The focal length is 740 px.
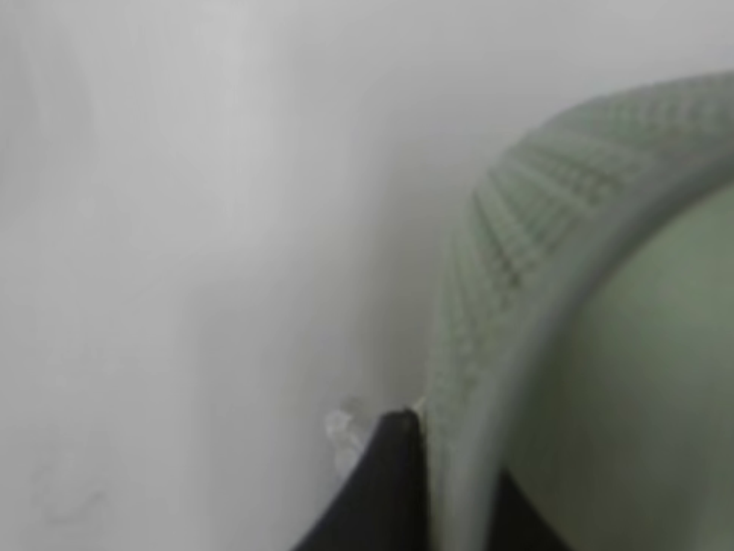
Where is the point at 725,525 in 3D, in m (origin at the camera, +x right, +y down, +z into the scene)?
(0.073, 0.051, 0.150)

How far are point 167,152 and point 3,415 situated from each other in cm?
8.7

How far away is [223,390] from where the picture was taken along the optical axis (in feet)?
0.698

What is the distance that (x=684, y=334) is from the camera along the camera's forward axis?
142 millimetres

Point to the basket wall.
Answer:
(533,237)

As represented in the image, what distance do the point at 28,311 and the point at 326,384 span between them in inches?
3.23

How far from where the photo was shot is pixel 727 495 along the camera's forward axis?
149 millimetres

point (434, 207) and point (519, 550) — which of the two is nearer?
point (519, 550)

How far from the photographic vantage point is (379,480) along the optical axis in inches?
3.71

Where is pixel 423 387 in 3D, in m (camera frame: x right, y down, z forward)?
(0.016, 0.032, 0.209)

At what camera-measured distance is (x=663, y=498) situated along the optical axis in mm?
148

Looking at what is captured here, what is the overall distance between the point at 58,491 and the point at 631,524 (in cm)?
15.8

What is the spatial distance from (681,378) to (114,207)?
5.69 inches

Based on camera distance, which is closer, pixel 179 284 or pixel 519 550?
pixel 519 550

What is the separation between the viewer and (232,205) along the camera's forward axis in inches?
7.88

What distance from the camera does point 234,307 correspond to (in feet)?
0.679

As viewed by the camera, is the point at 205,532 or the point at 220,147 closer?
the point at 220,147

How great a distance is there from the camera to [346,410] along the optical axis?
21.4cm
